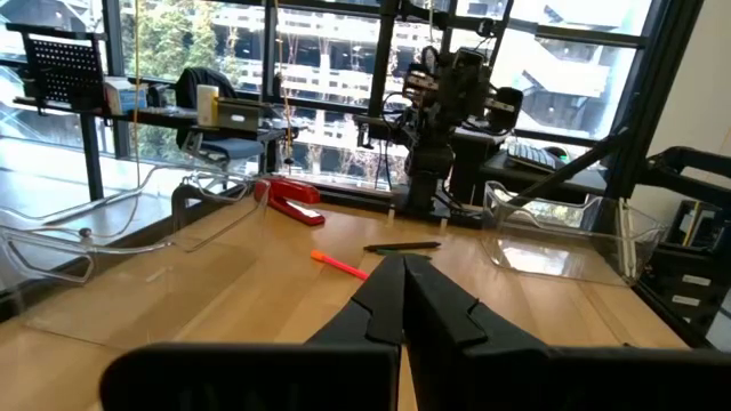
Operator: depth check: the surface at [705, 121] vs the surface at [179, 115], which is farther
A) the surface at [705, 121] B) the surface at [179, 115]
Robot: B)
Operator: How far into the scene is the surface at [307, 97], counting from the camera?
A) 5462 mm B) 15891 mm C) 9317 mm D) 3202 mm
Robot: D)
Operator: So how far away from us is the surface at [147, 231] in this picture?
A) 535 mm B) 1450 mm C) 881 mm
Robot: A)
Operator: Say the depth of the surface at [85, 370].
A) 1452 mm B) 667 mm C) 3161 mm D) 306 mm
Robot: D)
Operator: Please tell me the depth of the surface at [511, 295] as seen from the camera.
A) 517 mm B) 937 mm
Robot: A)
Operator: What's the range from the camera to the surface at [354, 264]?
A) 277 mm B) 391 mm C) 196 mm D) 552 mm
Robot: D)
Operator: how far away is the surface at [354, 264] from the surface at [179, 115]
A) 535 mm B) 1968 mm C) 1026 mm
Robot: B)
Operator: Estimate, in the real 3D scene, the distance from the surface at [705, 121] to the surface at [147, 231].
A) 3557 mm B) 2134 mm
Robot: B)
